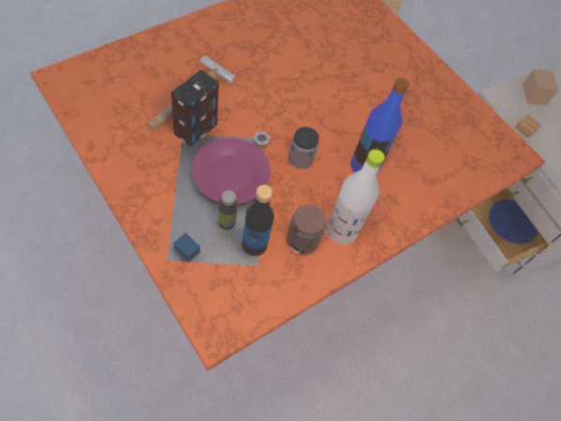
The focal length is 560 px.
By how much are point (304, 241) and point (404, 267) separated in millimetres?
984

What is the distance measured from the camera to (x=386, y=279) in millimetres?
2083

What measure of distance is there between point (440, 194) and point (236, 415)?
945mm

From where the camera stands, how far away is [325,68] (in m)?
1.59

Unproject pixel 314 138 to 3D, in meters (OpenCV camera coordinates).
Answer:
(0.080, -0.170, 1.343)

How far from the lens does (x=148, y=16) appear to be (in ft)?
8.55

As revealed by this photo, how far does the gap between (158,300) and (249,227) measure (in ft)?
2.90

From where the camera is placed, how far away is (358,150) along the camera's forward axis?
136.9 cm

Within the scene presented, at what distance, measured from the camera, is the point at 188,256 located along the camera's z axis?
4.004 feet

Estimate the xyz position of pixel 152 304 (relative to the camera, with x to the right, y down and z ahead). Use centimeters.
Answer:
(-44.2, 32.6, 192.3)

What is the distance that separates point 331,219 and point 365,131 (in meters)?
0.22

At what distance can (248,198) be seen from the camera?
132.8cm

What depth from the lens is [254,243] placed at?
1.22m

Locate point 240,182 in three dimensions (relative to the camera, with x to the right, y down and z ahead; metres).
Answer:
(-0.098, -0.067, 1.365)

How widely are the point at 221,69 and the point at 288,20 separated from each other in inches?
11.99

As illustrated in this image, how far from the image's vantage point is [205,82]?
130.8 centimetres

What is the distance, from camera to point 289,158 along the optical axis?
1.40 metres
